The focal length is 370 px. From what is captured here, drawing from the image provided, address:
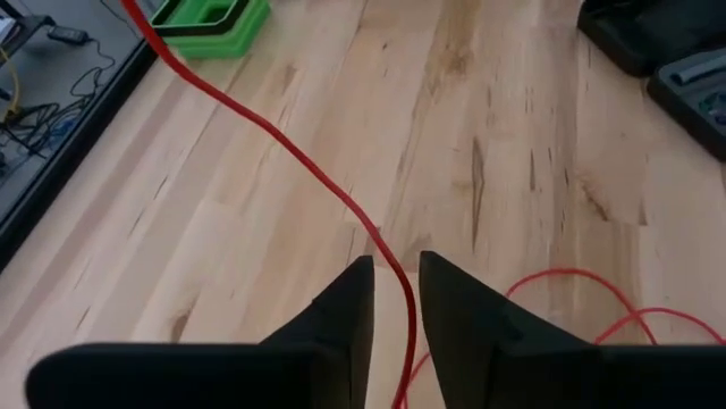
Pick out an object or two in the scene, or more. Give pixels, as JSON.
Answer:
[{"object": "red cord", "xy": [297, 158]}]

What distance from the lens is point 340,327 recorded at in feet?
0.21

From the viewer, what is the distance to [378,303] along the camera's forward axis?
0.26 m

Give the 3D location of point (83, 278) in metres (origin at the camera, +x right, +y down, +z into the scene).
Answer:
(-0.255, 0.064, 0.328)

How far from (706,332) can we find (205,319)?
12.82 inches

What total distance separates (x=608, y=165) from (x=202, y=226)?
33.2 centimetres

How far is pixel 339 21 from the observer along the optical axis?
42.6cm

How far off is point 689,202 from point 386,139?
8.75 inches

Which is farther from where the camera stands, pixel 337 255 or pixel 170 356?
pixel 337 255

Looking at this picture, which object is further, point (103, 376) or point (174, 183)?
point (174, 183)

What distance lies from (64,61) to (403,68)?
2512mm

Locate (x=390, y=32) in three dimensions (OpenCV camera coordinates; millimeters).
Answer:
(27, -189, 395)

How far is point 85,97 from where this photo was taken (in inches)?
71.74

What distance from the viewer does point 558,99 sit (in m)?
0.30

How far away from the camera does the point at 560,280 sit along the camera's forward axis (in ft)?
0.78

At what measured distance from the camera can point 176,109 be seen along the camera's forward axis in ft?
1.36

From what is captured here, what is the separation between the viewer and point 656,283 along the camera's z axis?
224 millimetres

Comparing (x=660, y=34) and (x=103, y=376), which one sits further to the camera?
(x=660, y=34)
